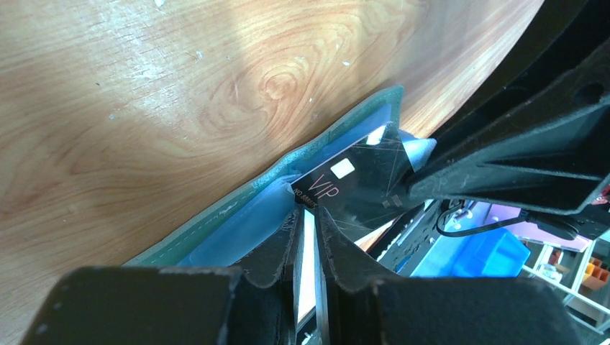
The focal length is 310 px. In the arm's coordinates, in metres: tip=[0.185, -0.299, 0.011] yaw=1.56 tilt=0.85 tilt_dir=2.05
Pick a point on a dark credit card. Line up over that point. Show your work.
Dark credit card: at (352, 185)
Going straight down, the gripper lands at: (297, 205)
Offset right in the image ~ 0.016 m
Offset up in the image ~ 0.015 m
Image right, in the arm's axes = (cos(yaw), sin(yaw)) = (cos(1.56), sin(1.56)) = (0.011, 1.000)
Image up, in the arm's axes = (-sin(yaw), cos(yaw)) = (-1.000, 0.011)
Move = offset right * image right + offset up * image up = 0.016 * (0.011, 1.000) + 0.015 * (-1.000, 0.011) = (-0.015, 0.016) m
Target = tip + move = (0.185, -0.299) + (-0.015, 0.016) = (0.170, -0.283) m
Distance to move = sqrt((-0.015)**2 + 0.016**2) = 0.022 m
Lined up already (within 0.02 m)? 0.022 >= 0.02, so no
